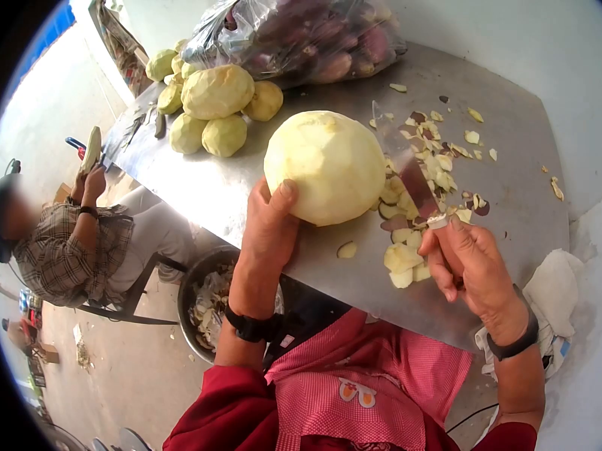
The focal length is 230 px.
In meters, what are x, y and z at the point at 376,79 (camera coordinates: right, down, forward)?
(0.167, -0.353, 0.455)

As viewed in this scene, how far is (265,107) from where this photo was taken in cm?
40.4

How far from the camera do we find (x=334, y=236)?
0.304 m

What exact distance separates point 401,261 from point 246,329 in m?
0.214

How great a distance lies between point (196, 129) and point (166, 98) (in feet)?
0.994

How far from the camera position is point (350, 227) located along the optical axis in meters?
0.304

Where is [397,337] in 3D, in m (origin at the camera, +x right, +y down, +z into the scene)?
(0.203, 0.246, 0.427)

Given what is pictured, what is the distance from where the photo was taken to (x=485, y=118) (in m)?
0.346

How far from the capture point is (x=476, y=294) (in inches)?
6.01

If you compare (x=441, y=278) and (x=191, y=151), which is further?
(x=191, y=151)

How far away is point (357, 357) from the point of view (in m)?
0.381

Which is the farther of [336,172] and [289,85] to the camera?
[289,85]

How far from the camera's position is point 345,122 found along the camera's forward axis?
0.205 meters

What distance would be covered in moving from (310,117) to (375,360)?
0.447 meters

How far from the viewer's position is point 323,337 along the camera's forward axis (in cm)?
37.7

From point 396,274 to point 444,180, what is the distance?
160 millimetres

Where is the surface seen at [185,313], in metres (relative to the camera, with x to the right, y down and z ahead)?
(-0.598, 0.432, 1.003)

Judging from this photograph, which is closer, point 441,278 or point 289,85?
point 441,278

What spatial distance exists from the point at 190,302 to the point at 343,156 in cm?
114.6

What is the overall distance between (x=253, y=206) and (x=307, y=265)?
101mm

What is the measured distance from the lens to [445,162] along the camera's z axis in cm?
30.9
